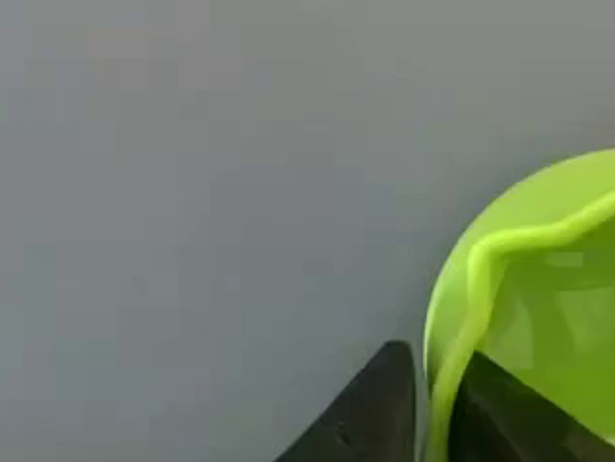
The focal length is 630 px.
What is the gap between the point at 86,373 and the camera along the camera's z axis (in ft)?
0.44

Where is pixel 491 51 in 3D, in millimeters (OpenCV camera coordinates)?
(39, -38, 131)

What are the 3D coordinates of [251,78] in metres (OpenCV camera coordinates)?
(-0.011, -0.030, 0.126)

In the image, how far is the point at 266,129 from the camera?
129mm

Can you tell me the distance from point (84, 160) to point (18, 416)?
55 mm

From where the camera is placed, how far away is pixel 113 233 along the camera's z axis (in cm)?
12.9

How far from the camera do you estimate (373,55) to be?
0.13 m

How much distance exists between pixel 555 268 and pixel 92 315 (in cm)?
9.6

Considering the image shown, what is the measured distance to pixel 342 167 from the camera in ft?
0.43

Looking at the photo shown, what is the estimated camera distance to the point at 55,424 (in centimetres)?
13.6

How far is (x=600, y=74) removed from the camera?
13.5 centimetres

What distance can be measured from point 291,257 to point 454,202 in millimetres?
38

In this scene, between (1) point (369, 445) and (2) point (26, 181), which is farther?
(2) point (26, 181)

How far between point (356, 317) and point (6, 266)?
71mm

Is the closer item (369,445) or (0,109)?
(369,445)

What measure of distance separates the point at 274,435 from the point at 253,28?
87mm

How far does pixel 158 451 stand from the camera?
5.50 inches

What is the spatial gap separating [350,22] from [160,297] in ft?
0.22

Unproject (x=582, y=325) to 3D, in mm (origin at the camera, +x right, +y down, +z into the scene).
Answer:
(59, 20, 129)

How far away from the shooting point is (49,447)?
0.448 feet
